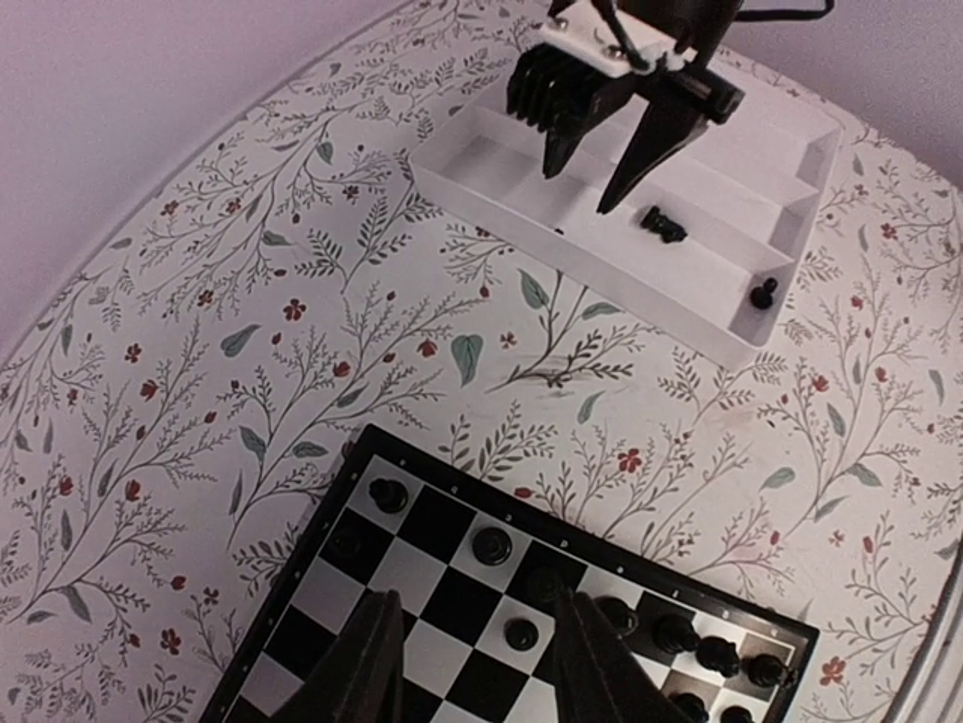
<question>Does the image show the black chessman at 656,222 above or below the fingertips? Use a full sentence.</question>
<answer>The black chessman at 656,222 appears above the fingertips in the image.</answer>
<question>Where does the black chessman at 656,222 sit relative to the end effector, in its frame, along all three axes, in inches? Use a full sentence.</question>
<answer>The move that takes the tool tip to the black chessman at 656,222, in its own frame, is 4.8 inches right, 1.1 inches up and 10.8 inches forward.</answer>
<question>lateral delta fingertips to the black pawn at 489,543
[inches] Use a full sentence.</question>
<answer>Taken left-right from the claw, the black pawn at 489,543 is located 0.2 inches right.</answer>
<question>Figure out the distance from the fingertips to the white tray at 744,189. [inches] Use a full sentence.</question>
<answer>The separation between the fingertips and the white tray measures 14.7 inches.</answer>
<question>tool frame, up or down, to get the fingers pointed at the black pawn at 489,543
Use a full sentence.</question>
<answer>To aim directly at the black pawn at 489,543, the end effector must shift, in its own frame, down.</answer>
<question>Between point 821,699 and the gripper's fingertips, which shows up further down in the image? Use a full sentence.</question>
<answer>In the image, point 821,699 appears further down.</answer>
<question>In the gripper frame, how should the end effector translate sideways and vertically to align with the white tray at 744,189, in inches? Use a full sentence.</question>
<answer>Aligning the claw with the white tray at 744,189 in the tool frame takes 8.1 inches right and 2.1 inches up.</answer>
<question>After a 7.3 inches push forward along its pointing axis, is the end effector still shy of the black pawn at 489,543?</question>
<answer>nope</answer>
